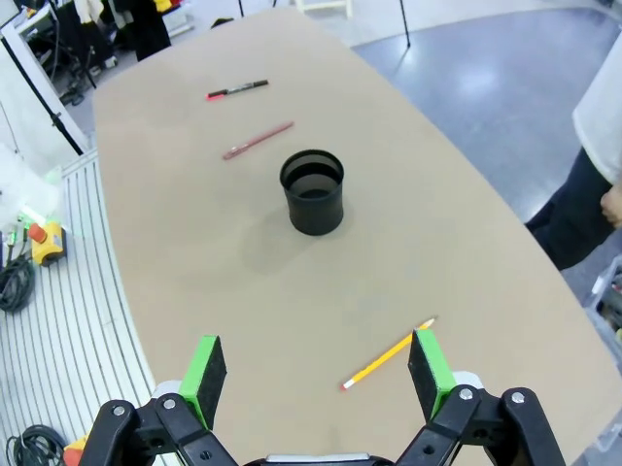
estimated depth of the spot at pixel (x=333, y=441) (cm):
39
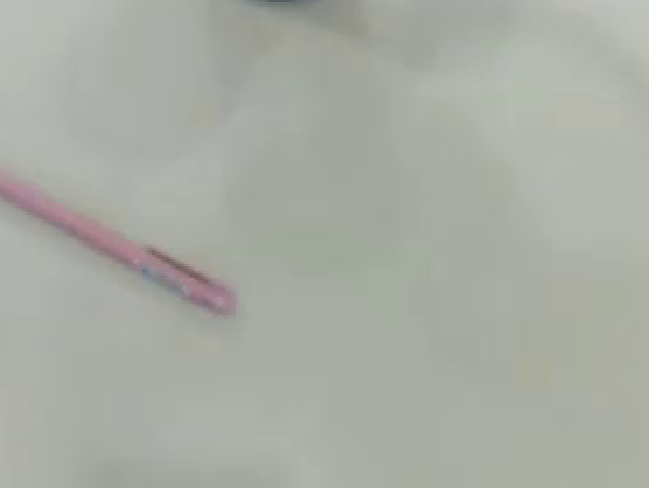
estimated depth of the spot at pixel (x=222, y=367) (cm):
37
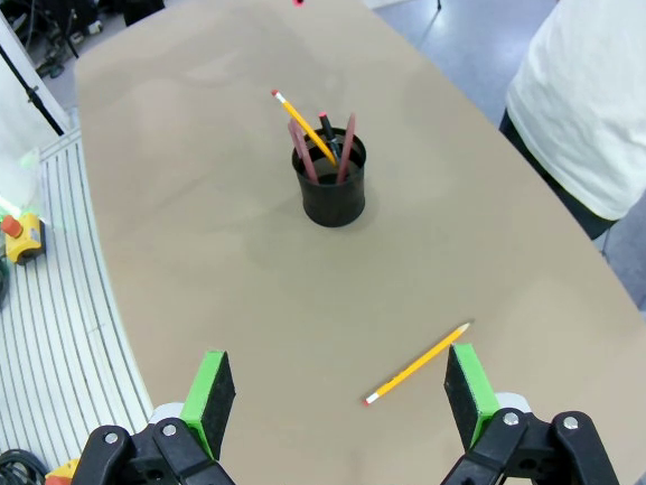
estimated depth of the spot at pixel (x=249, y=367) (cm):
45
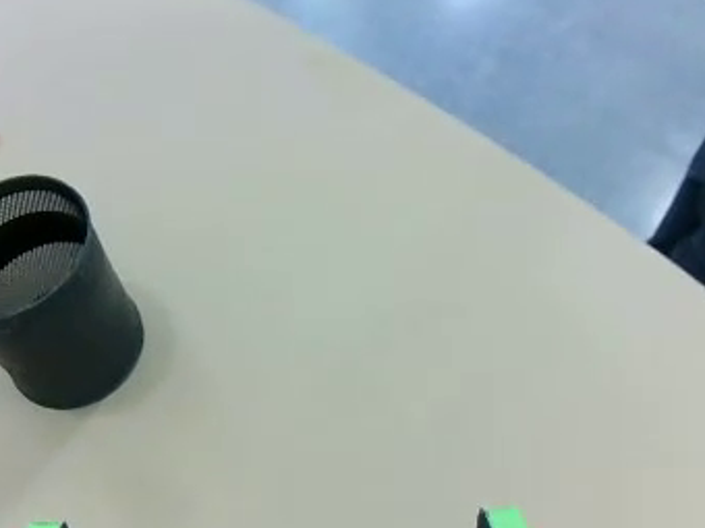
estimated depth of the spot at pixel (x=96, y=504) (cm):
35
